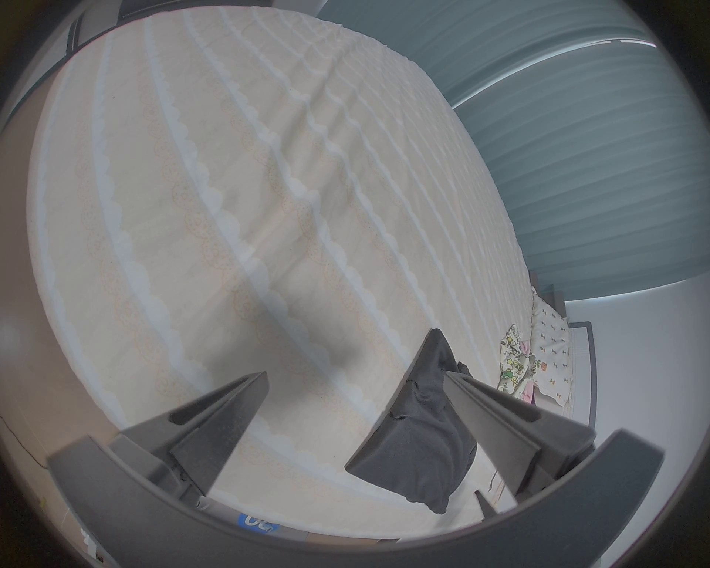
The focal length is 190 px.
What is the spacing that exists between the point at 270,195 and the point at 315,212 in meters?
0.044

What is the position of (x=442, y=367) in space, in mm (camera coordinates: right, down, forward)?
(124, 118, 245)

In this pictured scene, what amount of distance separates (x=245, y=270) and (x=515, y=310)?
2.925ft

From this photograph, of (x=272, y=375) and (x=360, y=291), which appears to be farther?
(x=360, y=291)

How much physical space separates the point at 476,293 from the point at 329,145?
39.7cm

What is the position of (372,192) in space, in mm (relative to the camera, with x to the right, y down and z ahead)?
(23, -116, 228)

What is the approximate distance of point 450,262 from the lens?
1.056ft

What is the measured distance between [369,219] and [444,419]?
0.947 feet

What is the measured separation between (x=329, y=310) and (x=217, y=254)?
103 millimetres

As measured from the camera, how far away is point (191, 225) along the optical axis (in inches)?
4.39

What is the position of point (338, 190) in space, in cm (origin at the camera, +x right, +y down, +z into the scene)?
(-1.7, -10.2, 19.5)

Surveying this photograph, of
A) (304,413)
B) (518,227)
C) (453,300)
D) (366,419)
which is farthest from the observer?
(518,227)

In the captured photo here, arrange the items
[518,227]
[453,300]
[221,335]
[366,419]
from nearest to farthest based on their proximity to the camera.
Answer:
1. [221,335]
2. [366,419]
3. [453,300]
4. [518,227]

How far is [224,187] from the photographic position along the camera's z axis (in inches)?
5.05

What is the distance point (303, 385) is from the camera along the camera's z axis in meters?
0.145

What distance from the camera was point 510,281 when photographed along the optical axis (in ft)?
2.058

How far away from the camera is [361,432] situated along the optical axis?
168 millimetres

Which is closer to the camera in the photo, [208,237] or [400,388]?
[208,237]

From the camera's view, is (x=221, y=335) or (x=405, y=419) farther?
(x=405, y=419)

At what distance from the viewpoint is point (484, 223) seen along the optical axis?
516 millimetres

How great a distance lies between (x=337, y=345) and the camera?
17.1cm

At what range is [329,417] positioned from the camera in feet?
0.502

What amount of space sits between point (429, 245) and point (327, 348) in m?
0.220
